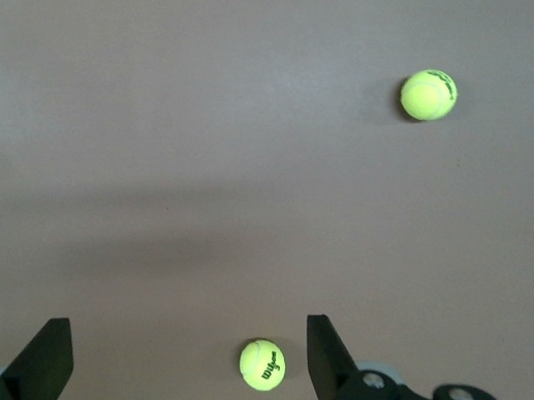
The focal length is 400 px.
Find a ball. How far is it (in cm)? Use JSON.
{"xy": [428, 97], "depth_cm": 51.4}
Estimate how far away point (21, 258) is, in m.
0.64
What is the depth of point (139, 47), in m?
0.59
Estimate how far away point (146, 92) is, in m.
0.59
